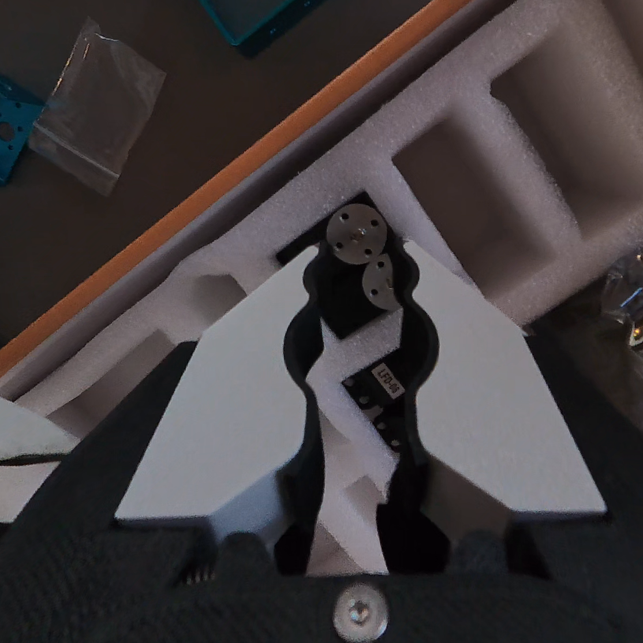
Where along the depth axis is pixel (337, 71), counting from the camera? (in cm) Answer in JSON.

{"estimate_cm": 19.6}

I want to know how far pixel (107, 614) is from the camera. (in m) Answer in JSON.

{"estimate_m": 0.059}

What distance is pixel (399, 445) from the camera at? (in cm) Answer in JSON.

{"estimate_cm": 19.0}

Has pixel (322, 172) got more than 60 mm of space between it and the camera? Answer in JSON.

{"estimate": true}

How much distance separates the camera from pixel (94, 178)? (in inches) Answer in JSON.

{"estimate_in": 8.6}

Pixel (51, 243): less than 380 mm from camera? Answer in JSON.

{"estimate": true}

